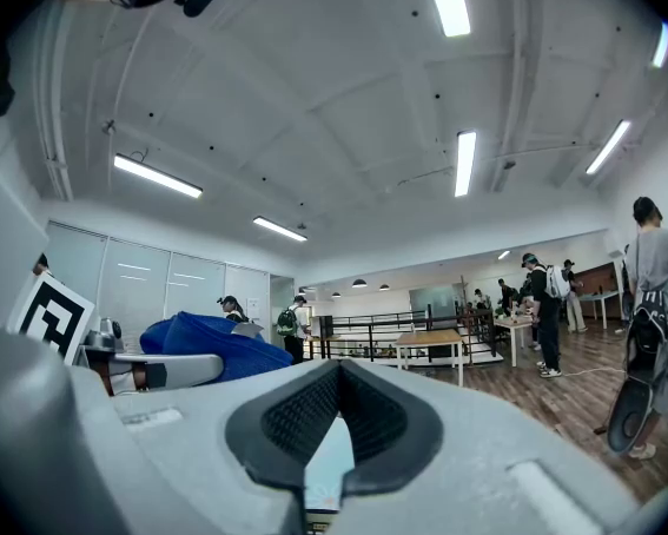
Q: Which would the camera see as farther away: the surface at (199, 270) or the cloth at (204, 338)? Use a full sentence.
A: Of the surface at (199, 270) and the cloth at (204, 338), the one farther from the camera is the surface at (199, 270).
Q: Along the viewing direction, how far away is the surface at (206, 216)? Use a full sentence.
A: The distance from the camera to the surface at (206, 216) is 3.10 meters.
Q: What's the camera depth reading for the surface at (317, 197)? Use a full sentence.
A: Measured from the camera, the surface at (317, 197) is 3.68 meters away.
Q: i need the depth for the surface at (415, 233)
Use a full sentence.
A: From the lens, the surface at (415, 233) is about 3.69 meters away.
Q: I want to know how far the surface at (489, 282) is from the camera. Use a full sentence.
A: The estimated depth of the surface at (489, 282) from the camera is 4.70 meters.
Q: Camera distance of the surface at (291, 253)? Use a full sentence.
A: Measured from the camera, the surface at (291, 253) is 4.97 meters away.
